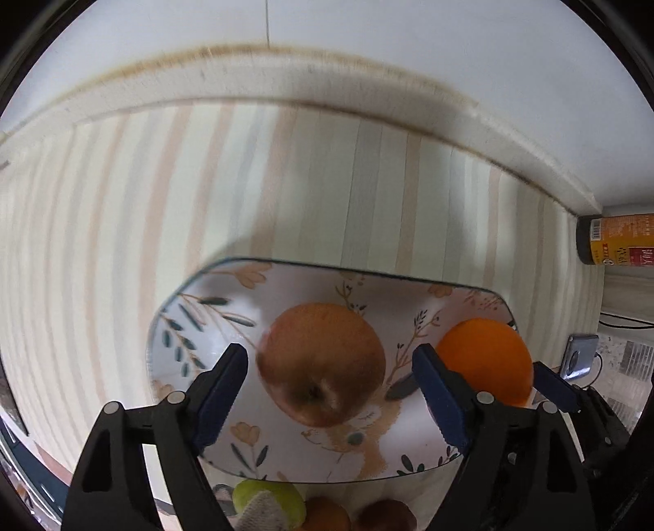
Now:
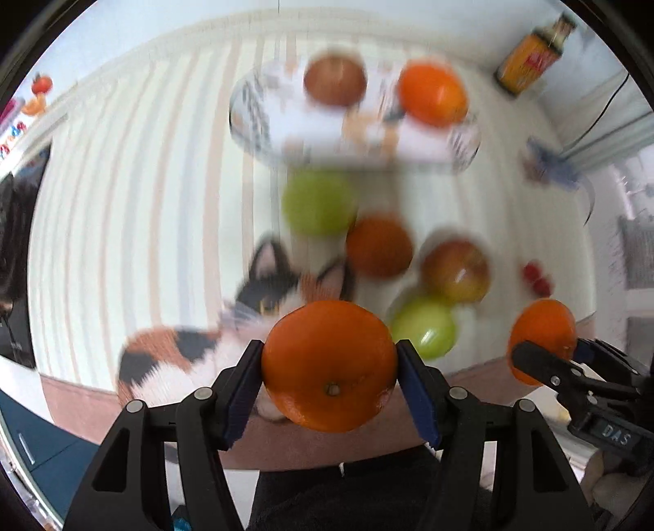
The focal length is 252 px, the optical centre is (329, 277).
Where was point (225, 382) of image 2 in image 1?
on the gripper
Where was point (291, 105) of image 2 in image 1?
hidden
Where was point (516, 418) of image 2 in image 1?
on the gripper
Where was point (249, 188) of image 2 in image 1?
hidden
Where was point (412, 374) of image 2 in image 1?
on the gripper
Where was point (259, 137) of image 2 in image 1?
hidden
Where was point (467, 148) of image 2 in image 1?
hidden
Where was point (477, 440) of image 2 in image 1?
on the gripper
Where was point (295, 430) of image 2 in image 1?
out of view
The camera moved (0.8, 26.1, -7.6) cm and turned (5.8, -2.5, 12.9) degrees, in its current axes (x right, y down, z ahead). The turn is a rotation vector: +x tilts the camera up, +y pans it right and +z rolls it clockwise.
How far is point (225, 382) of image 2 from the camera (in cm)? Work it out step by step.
In image 1: it moves with the camera, so can't triangulate
Estimated depth: about 8.2 cm
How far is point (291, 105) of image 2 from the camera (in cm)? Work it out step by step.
In image 1: hidden, so can't triangulate
Estimated depth: about 21.7 cm
